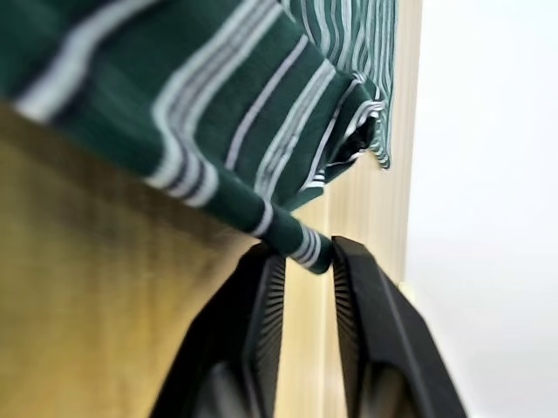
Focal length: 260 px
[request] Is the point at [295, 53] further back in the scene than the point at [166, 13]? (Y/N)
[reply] Y.
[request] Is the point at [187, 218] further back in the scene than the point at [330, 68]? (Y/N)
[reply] N.
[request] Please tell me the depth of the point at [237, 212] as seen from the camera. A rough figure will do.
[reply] Approximately 8 centimeters.
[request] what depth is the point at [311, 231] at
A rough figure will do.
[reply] Approximately 9 centimeters.
